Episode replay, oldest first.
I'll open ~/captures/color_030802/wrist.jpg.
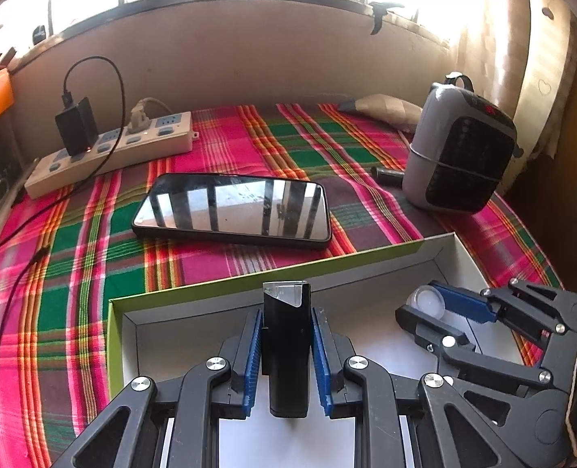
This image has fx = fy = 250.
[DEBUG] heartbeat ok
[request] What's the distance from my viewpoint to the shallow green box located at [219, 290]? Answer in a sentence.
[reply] The range from the camera to the shallow green box located at [219, 290] is 13.1 cm.
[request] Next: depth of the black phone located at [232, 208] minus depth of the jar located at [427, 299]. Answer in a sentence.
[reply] From the camera, the black phone located at [232, 208] is more distant than the jar located at [427, 299] by 4.9 cm.
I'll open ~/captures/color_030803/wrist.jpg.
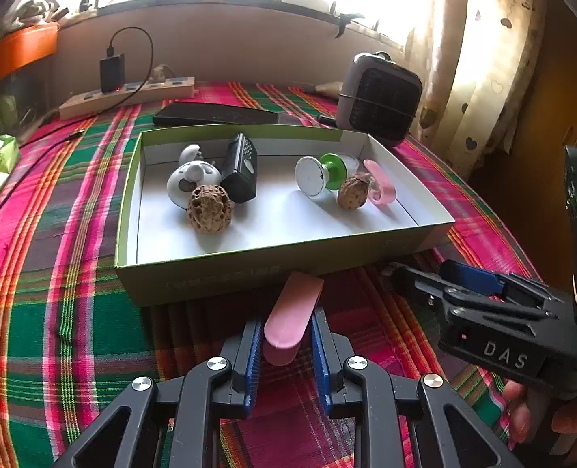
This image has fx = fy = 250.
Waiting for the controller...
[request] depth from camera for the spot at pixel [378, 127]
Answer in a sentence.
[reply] The camera is separated from the spot at pixel [378, 127] by 32.3 cm.
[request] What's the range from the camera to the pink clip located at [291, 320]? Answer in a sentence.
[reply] Relative to the camera, the pink clip located at [291, 320] sits at a depth of 10.6 cm.
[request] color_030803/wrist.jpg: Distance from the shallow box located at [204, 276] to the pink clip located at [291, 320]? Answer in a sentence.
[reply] The pink clip located at [291, 320] and the shallow box located at [204, 276] sit about 4.5 cm from each other.
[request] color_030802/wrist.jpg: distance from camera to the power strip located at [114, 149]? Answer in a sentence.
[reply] From where the picture was taken, the power strip located at [114, 149] is about 22.8 cm away.
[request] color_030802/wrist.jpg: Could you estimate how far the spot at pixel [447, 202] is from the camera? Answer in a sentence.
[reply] The camera is separated from the spot at pixel [447, 202] by 21.5 cm.
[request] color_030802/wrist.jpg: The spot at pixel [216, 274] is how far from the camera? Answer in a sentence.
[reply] Relative to the camera, the spot at pixel [216, 274] sits at a depth of 16.4 cm.
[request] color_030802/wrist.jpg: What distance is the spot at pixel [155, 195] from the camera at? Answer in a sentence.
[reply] From where the picture was taken, the spot at pixel [155, 195] is about 19.7 cm away.
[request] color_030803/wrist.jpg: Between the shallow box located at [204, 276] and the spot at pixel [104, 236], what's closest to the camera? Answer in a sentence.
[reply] Between the shallow box located at [204, 276] and the spot at pixel [104, 236], the one more in the foreground is the shallow box located at [204, 276].
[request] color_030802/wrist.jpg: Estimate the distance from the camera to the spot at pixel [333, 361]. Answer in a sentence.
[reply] The z-distance from the camera to the spot at pixel [333, 361] is 7.7 cm.
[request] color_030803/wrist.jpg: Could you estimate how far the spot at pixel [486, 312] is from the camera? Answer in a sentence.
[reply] The image puts the spot at pixel [486, 312] at a depth of 8.5 cm.
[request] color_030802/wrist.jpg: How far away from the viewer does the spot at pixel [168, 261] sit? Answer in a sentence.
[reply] Seen from the camera, the spot at pixel [168, 261] lies at a depth of 16.7 cm.
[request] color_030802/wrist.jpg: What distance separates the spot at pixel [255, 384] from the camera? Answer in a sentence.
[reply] The spot at pixel [255, 384] appears at a camera distance of 7.8 cm.
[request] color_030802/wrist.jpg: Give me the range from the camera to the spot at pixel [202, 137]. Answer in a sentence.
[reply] Along the camera's viewing axis, the spot at pixel [202, 137] is 29.3 cm out.
